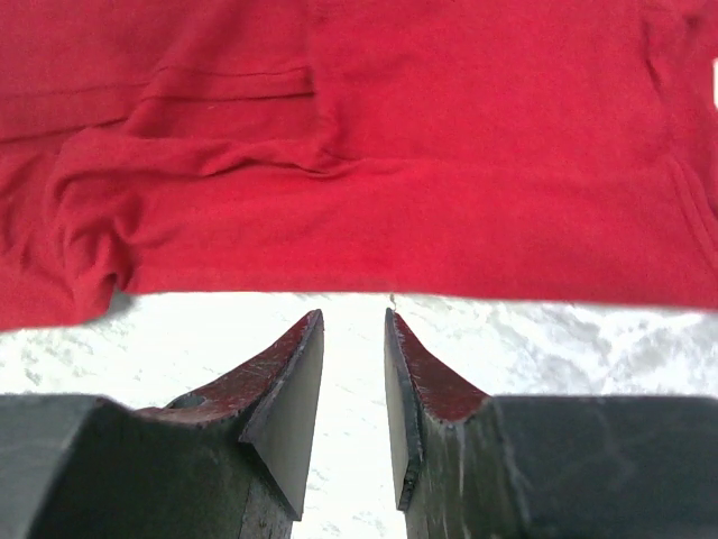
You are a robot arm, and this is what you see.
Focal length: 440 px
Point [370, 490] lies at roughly 0.299 metres from the camera.
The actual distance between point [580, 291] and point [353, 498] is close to 0.202 metres.
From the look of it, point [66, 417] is 0.033 metres from the camera.
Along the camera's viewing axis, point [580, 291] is 0.265 metres out.
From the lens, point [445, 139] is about 0.264 metres away.
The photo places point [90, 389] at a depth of 0.314 metres.
